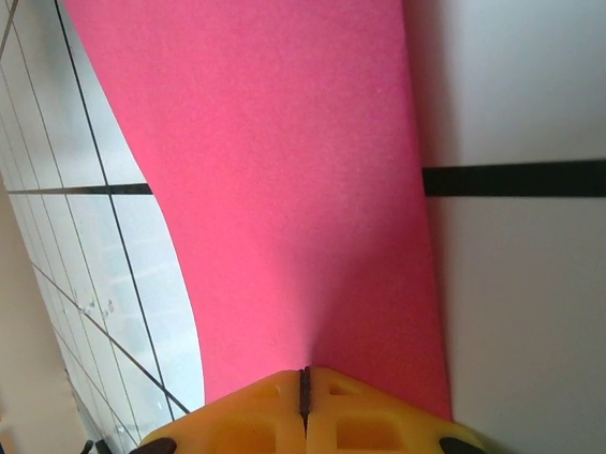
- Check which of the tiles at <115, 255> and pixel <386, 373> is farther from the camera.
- The tiles at <115, 255>.
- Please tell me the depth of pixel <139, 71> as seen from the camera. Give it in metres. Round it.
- 0.12 metres.
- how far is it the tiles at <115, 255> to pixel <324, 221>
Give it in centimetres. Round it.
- 16 centimetres.
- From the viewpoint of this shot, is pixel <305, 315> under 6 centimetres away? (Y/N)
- N.
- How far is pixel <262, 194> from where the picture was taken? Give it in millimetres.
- 88 millimetres.
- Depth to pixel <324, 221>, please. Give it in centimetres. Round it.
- 7 centimetres.
